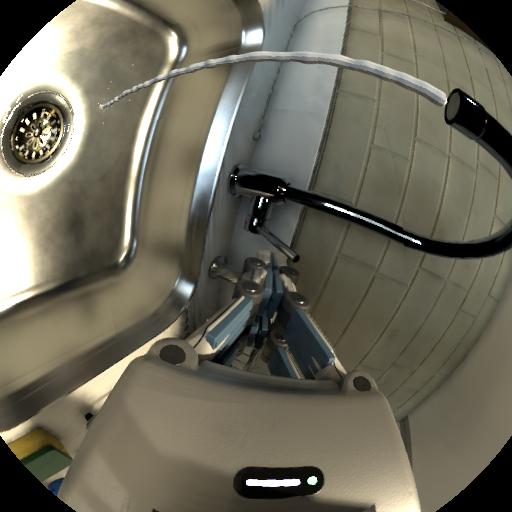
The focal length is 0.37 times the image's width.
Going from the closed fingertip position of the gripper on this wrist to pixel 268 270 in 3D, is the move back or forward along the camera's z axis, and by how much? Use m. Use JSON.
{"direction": "back", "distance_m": 0.028}

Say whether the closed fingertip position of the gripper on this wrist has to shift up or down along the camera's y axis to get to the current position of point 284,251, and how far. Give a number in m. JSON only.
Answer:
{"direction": "up", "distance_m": 0.029}

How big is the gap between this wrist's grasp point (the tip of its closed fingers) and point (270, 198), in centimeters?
14.4

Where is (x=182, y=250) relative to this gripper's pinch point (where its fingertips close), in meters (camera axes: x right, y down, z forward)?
(-0.118, -0.032, 0.125)

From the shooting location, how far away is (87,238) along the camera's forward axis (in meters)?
0.22

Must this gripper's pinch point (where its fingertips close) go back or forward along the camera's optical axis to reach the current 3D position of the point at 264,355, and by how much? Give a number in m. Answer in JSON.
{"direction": "back", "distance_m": 0.043}

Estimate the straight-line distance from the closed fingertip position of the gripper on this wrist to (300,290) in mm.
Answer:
200

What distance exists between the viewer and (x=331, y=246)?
11.44 inches

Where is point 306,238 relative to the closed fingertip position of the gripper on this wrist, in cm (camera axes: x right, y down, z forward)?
(7.8, -5.3, 15.7)

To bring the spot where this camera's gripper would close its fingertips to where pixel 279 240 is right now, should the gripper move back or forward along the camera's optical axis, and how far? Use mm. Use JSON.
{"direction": "forward", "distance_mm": 78}

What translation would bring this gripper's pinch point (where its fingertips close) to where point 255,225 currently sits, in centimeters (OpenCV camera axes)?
(-0.7, -6.7, 11.7)

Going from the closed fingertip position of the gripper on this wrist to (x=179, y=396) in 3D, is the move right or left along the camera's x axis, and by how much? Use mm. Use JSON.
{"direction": "left", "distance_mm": 24}

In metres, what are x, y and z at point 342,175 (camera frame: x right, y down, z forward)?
(0.137, -0.127, 0.257)

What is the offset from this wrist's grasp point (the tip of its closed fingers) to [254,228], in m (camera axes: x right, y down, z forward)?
(-0.008, -0.063, 0.119)

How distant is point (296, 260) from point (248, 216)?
10.6 centimetres

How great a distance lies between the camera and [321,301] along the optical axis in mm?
316

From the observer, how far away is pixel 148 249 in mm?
299

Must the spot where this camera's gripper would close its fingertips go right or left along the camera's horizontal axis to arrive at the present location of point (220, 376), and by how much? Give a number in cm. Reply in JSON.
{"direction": "left", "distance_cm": 1.6}
